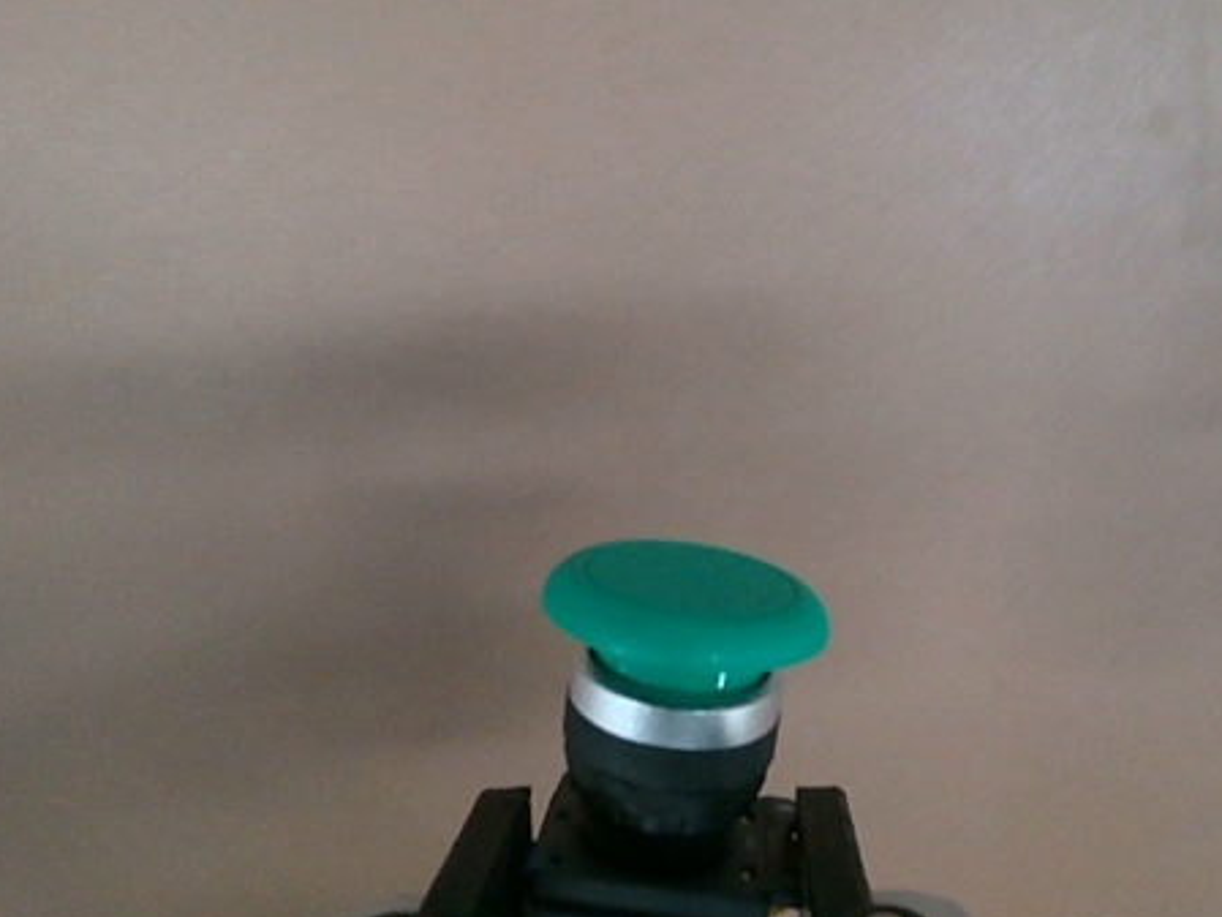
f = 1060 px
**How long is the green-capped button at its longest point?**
3.6 centimetres

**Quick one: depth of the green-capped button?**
13.0 centimetres

